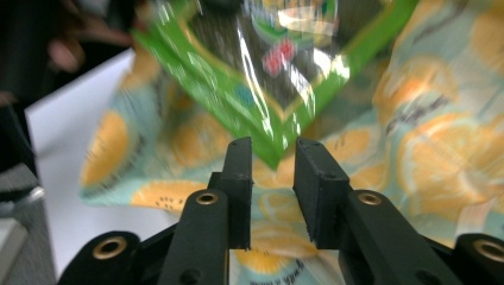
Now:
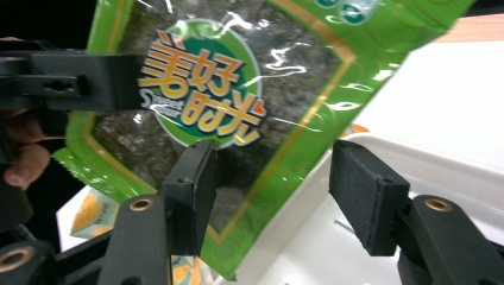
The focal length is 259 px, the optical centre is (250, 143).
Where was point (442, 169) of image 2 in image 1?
out of view
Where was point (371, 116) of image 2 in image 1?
out of view
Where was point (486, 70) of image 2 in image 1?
out of view
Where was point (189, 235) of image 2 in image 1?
on the gripper
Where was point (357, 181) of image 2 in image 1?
on the gripper
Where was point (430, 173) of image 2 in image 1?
out of view
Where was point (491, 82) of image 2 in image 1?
out of view
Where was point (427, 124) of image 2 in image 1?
out of view
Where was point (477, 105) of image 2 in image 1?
out of view
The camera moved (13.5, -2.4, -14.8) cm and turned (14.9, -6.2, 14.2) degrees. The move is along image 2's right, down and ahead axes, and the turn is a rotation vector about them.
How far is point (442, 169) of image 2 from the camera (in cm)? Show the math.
In image 1: out of view, so can't triangulate
Estimated depth ≈ 18.0 cm
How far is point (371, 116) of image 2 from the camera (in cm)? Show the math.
In image 1: out of view, so can't triangulate
Estimated depth ≈ 28.0 cm
